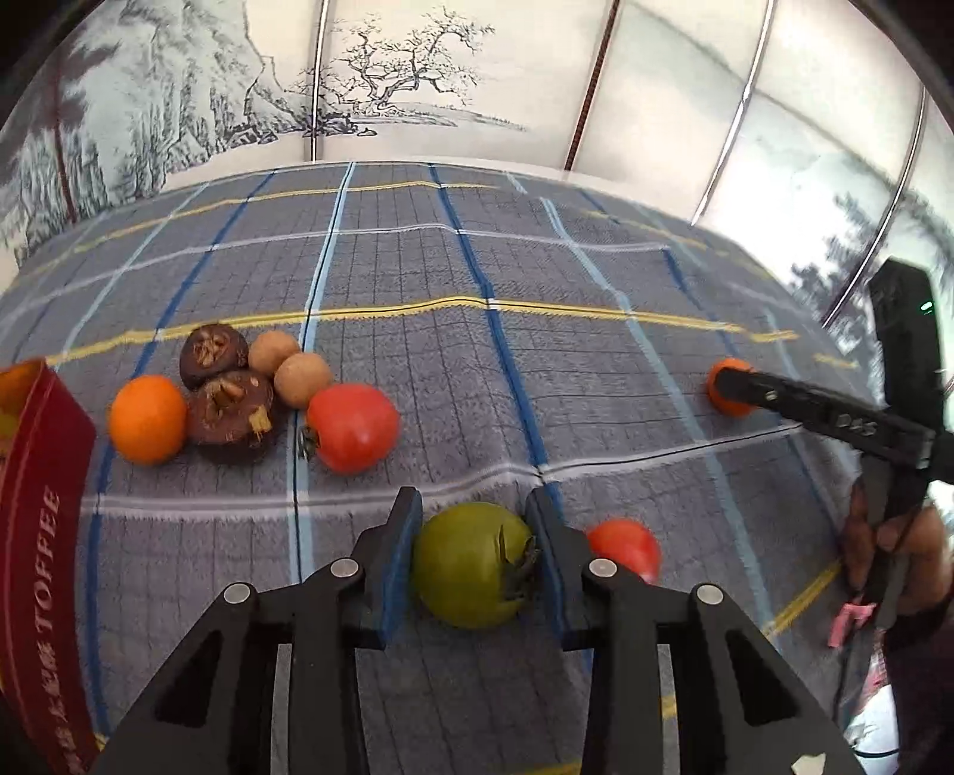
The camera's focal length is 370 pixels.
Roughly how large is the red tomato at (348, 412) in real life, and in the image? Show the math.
Physical size ≈ 3.2 cm
Endpoints: (335, 384), (372, 465)
Size in the image = √((372 − 335)² + (465 − 384)²) = 89 px
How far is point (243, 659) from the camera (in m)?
0.04
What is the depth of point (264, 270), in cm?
20.7
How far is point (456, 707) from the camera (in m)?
0.09
